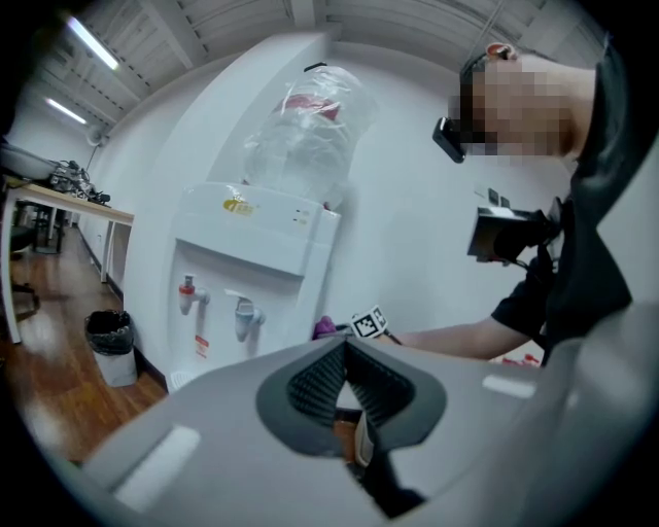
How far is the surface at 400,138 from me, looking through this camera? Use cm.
68.0
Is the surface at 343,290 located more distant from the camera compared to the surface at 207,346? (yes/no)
Yes.
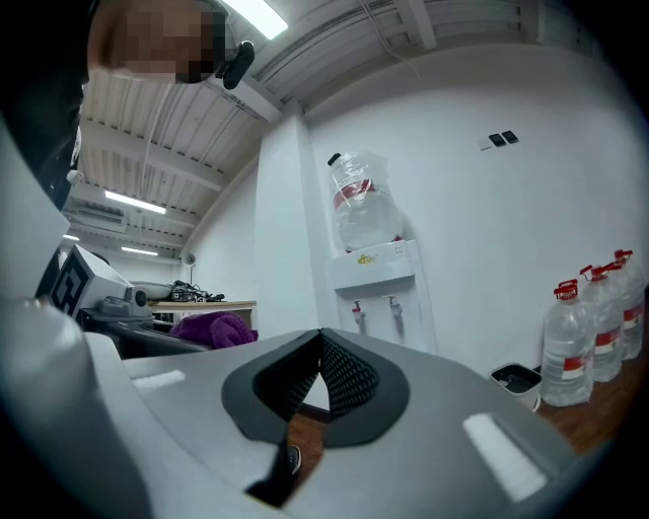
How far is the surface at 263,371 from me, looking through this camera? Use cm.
5.6
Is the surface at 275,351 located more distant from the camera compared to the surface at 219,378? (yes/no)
Yes.
